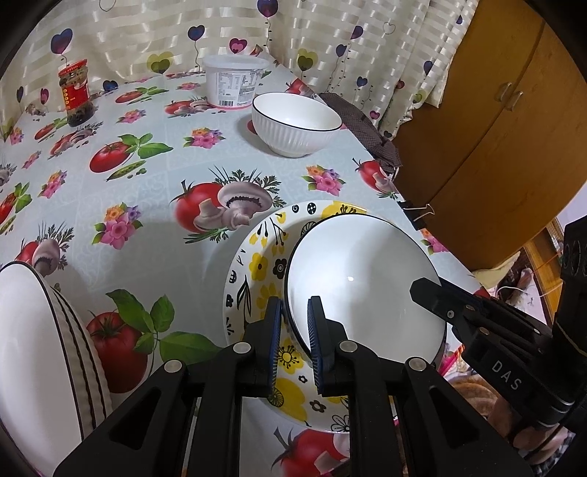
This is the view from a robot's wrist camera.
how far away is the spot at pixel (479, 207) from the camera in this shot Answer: about 65 centimetres
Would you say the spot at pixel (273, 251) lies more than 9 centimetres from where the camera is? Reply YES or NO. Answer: YES
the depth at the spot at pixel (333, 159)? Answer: about 31 centimetres
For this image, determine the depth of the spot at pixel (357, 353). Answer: about 7 centimetres
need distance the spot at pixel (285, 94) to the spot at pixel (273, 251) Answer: about 25 centimetres
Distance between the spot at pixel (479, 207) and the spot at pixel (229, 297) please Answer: about 94 centimetres
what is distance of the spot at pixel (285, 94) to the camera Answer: about 28 centimetres
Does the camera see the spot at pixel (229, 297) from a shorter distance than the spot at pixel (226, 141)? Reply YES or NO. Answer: YES
